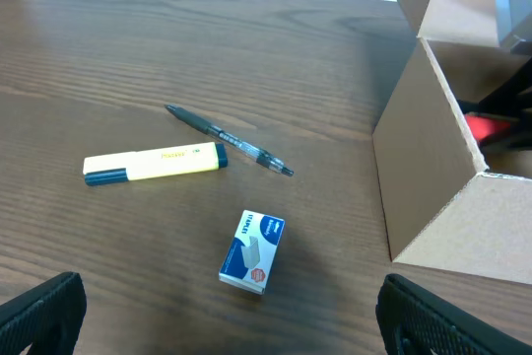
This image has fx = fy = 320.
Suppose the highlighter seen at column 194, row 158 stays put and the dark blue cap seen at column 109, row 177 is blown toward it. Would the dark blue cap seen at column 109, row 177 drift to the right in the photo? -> yes
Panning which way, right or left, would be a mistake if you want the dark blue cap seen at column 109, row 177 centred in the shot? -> right
